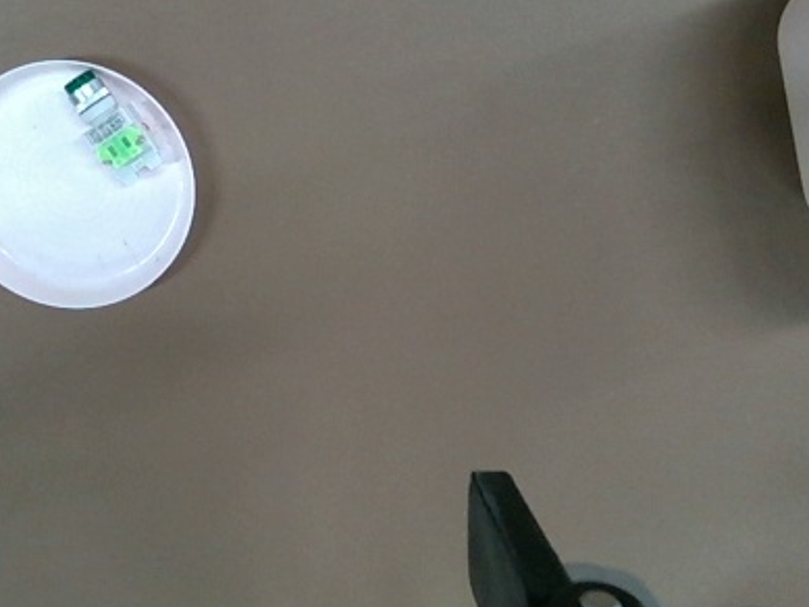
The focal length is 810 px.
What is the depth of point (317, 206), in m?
0.603
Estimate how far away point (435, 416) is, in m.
0.637
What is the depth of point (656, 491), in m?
0.646
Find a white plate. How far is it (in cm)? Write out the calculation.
Position in the image: (65, 235)
Edges: (68, 61), (68, 306)
Apparent size = 306 - 61 = 245 px
Physical size ~ 18.5 cm
Distance from the camera = focal length * physical size / apparent size = 810 * 18.5 / 245 = 61.2 cm
